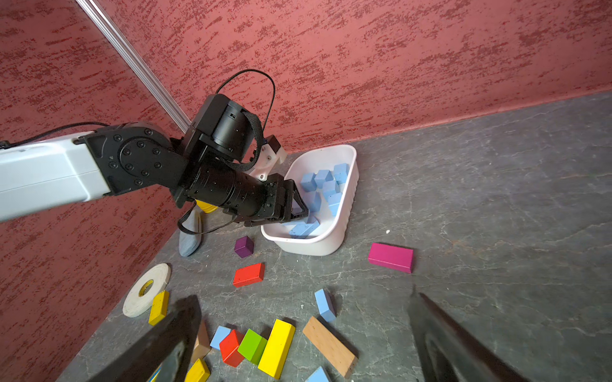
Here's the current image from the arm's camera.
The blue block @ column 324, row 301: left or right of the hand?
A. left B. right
B.
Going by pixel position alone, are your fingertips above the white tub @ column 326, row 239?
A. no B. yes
A.
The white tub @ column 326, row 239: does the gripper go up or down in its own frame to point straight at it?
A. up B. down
B.
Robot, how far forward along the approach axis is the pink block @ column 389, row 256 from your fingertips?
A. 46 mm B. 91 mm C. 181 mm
C.
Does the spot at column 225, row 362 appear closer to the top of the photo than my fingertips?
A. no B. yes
A.
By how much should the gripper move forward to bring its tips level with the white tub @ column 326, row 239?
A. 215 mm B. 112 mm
A.
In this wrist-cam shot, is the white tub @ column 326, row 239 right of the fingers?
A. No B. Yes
B.
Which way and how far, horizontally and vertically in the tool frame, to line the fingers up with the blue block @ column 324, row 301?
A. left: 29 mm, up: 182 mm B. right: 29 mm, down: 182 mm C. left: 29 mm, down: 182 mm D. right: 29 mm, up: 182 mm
B.
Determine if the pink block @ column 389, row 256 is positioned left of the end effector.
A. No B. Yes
A.
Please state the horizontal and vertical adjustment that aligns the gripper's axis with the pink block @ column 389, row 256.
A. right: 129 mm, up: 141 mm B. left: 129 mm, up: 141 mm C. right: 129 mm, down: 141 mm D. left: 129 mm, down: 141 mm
C.
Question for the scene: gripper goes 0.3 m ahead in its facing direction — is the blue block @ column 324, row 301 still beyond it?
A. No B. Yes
A.
